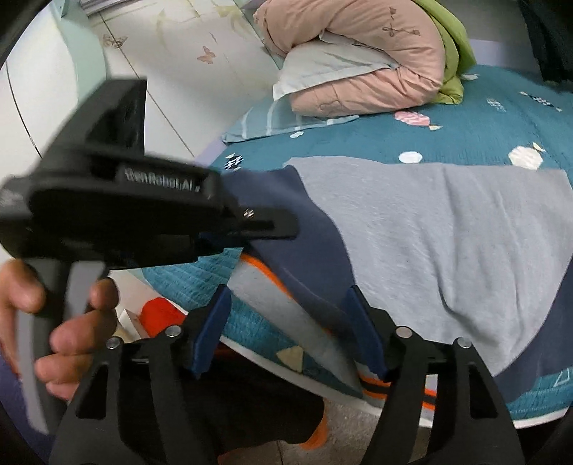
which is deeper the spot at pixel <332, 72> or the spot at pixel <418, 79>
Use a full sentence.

Between the spot at pixel <332, 72> and the spot at pixel <418, 79>, the one lying at greater depth is the spot at pixel <332, 72>.

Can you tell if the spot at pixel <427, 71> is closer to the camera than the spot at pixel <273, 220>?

no

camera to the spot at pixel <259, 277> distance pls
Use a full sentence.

In camera coordinates, the spot at pixel <259, 277> has a depth of 128 millimeters.

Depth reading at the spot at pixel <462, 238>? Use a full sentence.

The camera sees the spot at pixel <462, 238> at a depth of 174 millimeters.

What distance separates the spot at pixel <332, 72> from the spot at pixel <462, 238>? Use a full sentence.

The straight-line distance between the spot at pixel <332, 72> and the spot at pixel <462, 238> is 494 millimeters.

